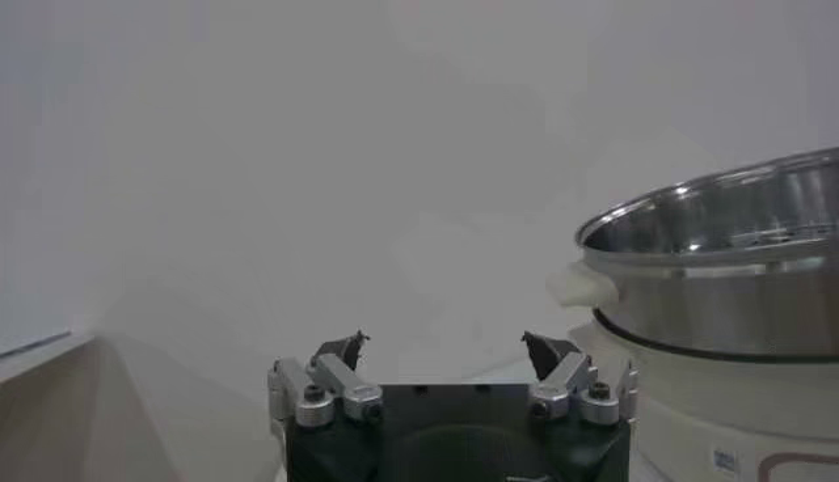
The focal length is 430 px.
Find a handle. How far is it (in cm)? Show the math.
Position in the image: (581, 287)
Edge pixels: (547, 284), (614, 284)
Size in the image = 614 − 547 = 67 px
Physical size ≈ 5.5 cm
Depth = focal length × physical size / size in the image = 430 × 5.5 / 67 = 35.3 cm
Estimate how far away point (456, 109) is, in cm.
60.3
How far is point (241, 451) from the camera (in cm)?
69.0
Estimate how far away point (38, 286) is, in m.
0.624
